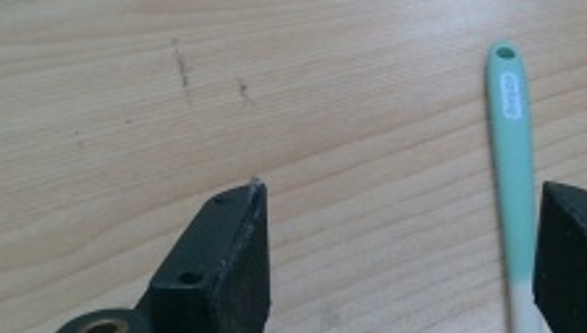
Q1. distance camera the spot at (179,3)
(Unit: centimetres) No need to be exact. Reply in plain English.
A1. The depth of the spot at (179,3) is 26 centimetres.

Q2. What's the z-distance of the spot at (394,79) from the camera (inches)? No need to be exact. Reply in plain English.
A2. The spot at (394,79) has a depth from the camera of 9 inches.

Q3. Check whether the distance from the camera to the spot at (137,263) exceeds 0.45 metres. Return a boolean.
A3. false

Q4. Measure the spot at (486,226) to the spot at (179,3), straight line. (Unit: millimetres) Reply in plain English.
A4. The segment joining the spot at (486,226) and the spot at (179,3) has a length of 168 millimetres.

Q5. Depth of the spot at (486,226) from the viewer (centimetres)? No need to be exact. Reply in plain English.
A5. From the viewpoint of this photo, the spot at (486,226) is 18 centimetres away.

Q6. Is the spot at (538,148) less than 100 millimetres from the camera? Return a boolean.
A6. false

